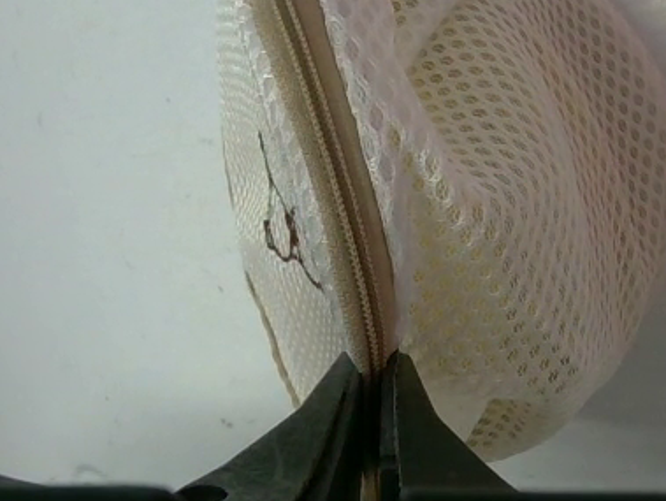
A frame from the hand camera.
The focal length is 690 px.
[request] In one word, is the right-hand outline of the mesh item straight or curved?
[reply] Curved
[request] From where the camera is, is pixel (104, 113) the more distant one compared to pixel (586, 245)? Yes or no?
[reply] Yes
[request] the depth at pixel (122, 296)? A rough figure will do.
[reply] ~43 cm
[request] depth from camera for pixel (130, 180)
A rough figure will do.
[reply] ~40 cm
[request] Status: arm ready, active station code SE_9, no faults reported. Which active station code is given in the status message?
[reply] The code is SE_9.
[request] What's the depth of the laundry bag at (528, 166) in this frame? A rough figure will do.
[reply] ~15 cm
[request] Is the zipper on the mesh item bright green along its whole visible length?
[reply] No, the zipper is beige or tan.
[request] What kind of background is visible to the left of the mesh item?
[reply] A plain, whitish surface
